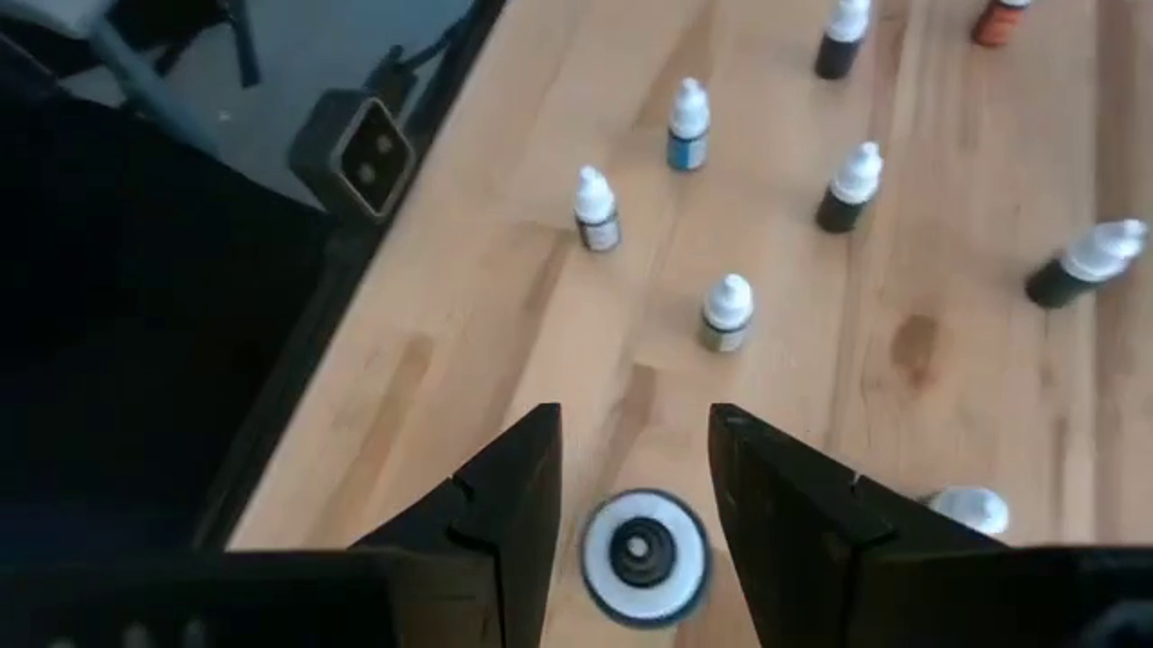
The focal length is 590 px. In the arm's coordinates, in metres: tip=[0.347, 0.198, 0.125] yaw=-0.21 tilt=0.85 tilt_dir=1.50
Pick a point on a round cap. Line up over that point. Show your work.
Round cap: at (635, 553)
Where the gripper would land: (666, 527)
Offset right in the image ≈ -0.011 m
Offset up in the image ≈ -0.009 m
Image right, in the arm's axes = (cos(yaw), sin(yaw)) = (cos(-0.21), sin(-0.21)) = (0.978, -0.208)
Image up, in the arm's axes = (-sin(yaw), cos(yaw)) = (0.208, 0.978)
Move = offset right × image right + offset up × image up = -0.011 × (0.978, -0.208) + (-0.009) × (0.208, 0.978) = (-0.013, -0.007) m
Target = tip + move = (0.347, 0.198) + (-0.013, -0.007) = (0.334, 0.191) m
Distance to move = √((-0.013)² + (-0.007)²) = 0.015 m
Lined up to begin with (within 0.02 m)? 0.015 < 0.02, so yes
